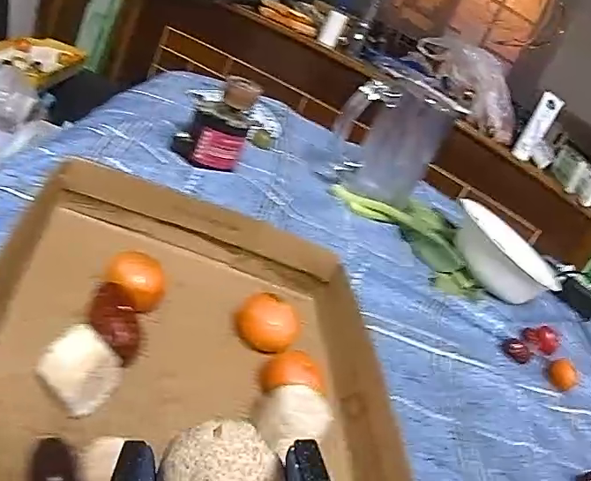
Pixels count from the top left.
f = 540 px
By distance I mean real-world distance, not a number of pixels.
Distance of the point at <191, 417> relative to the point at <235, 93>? Looks like 12.5 inches.
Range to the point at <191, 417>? The point at <191, 417> sits about 9.7 inches away.
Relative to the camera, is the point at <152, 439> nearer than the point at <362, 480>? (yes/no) Yes
